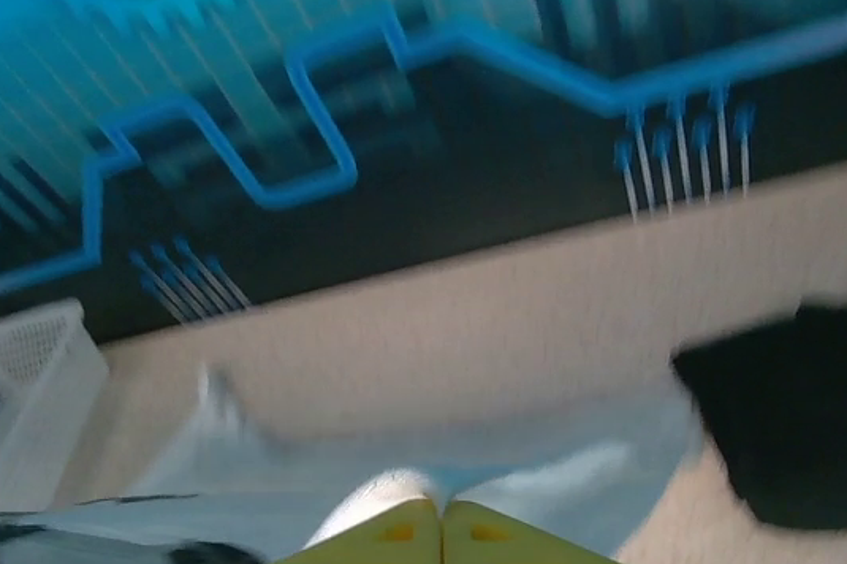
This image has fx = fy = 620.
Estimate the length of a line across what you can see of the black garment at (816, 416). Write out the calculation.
Real span ≈ 16.2 cm
Edge pixels: (803, 306), (830, 528)
Span in pixels = √((830 - 803)² + (528 - 306)²) = 224 px
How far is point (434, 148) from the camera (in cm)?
62.0
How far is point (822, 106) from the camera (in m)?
0.553
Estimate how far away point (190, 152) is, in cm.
64.9
